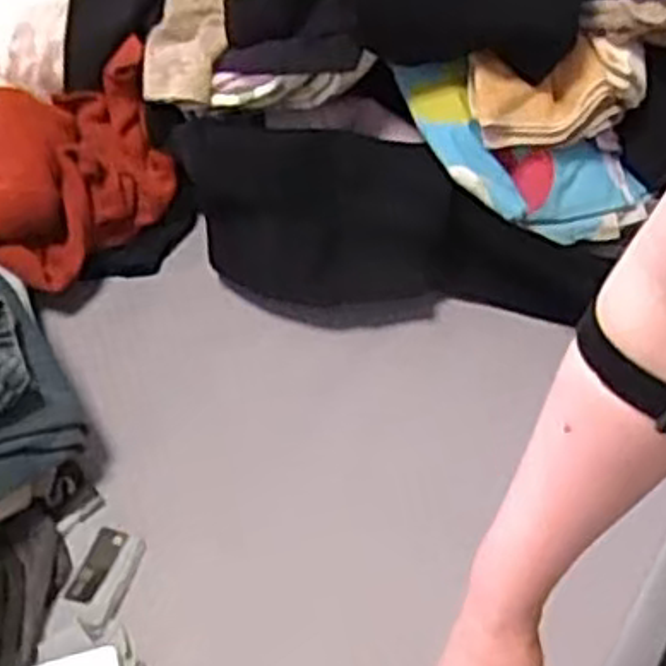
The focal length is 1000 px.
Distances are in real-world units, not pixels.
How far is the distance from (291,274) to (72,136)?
280 millimetres

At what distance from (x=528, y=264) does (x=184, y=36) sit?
0.438 metres

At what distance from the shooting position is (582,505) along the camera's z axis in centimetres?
49.2

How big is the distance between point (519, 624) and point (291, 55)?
0.654 meters

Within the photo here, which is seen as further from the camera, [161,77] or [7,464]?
[161,77]

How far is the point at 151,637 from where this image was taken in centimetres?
93.3

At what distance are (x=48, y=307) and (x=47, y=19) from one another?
0.998 feet

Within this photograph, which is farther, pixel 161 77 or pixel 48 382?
pixel 161 77

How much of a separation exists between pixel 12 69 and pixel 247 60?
10.89 inches

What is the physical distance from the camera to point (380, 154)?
1037 millimetres

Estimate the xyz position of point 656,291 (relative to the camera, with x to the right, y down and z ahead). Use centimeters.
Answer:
(13.9, -1.8, 42.2)

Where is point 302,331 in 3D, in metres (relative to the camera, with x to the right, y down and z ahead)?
(-0.030, 0.001, 1.126)

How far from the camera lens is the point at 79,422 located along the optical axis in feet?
3.276

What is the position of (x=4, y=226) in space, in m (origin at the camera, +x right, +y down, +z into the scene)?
(-0.335, -0.105, 1.118)

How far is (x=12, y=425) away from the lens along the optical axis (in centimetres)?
94.3

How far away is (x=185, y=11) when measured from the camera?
44.43 inches

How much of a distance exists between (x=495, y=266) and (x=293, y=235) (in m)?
0.211

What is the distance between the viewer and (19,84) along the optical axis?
46.06 inches

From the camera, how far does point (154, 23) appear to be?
1.167 meters

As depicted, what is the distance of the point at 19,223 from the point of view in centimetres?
112.8

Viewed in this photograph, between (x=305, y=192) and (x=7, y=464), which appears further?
(x=305, y=192)
